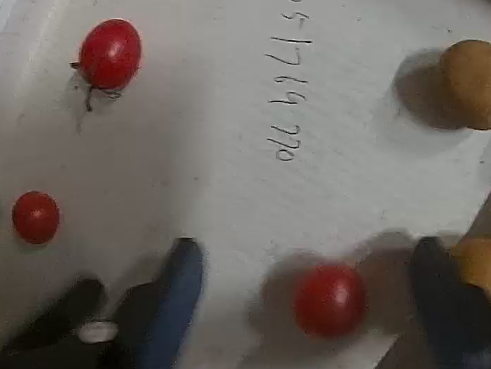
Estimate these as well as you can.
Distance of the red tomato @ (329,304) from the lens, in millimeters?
Around 112 mm
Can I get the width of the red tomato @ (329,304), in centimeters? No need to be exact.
Around 2 cm
